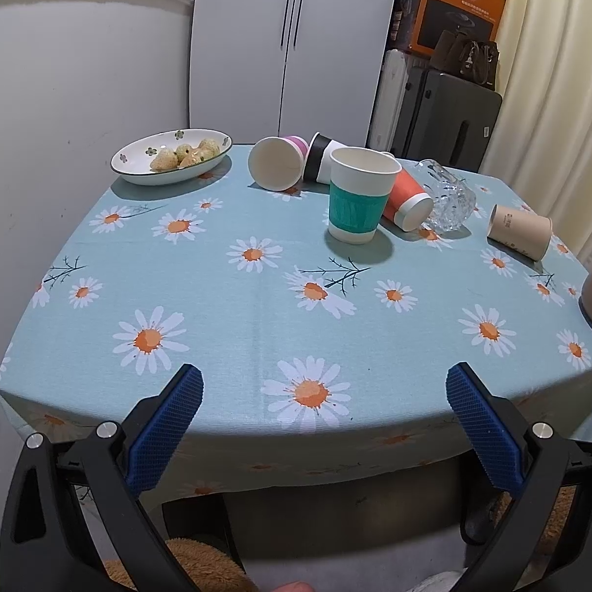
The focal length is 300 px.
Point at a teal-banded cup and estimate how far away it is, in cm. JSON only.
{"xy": [364, 175], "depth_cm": 27.0}
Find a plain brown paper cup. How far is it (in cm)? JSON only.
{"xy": [525, 232], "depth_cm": 35.3}
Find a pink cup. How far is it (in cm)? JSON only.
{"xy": [277, 159], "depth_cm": 37.7}
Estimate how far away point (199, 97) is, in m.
1.281
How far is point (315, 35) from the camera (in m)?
1.148
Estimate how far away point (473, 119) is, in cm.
107.3
